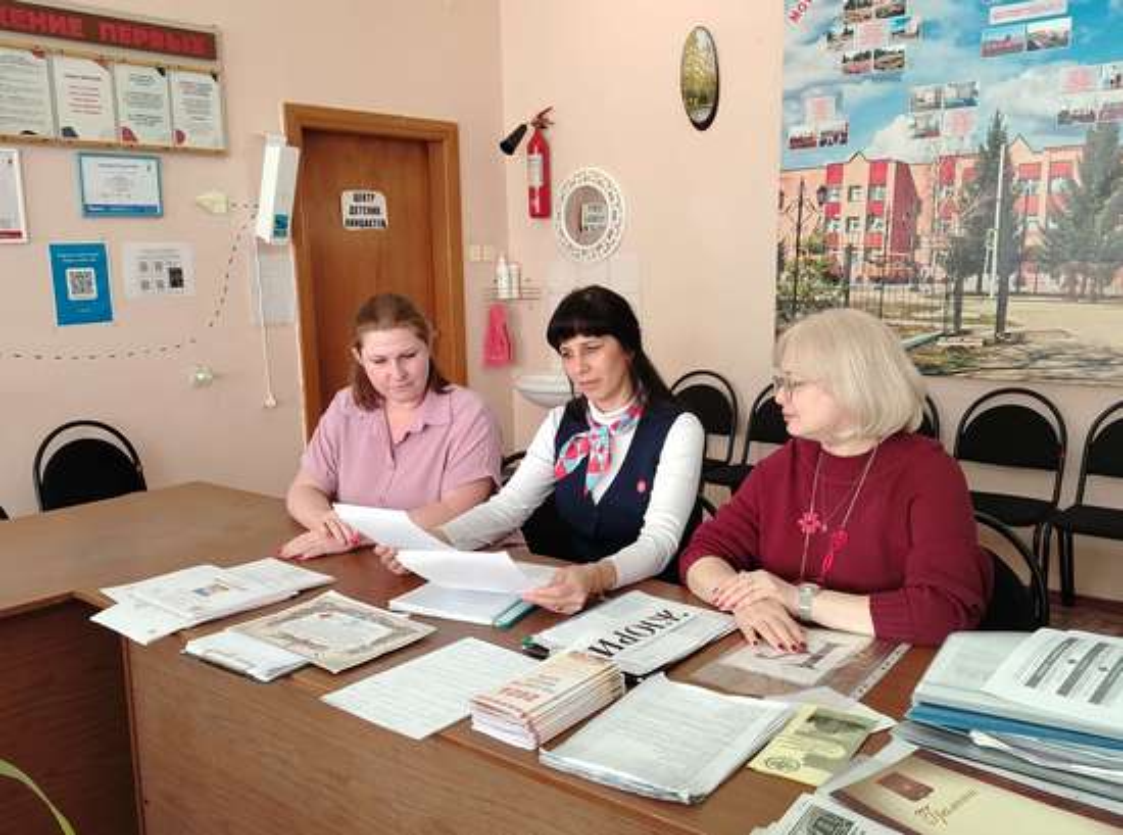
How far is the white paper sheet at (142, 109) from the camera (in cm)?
310.7
